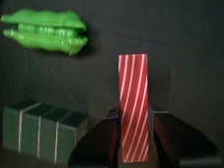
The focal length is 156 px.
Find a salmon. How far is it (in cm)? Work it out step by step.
Pixel: (133, 106)
Edge pixels: (119, 108), (147, 108)
Apparent size = 147 − 119 = 28 px
Physical size ≈ 2.3 cm
Depth = focal length × physical size ÷ apparent size = 156 × 2.3 ÷ 28 = 12.8 cm
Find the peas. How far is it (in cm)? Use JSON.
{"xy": [47, 31], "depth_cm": 17.0}
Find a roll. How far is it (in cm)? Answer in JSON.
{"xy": [41, 129], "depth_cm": 17.0}
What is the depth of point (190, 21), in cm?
17.1
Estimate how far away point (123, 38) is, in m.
0.184
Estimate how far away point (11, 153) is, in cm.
23.1
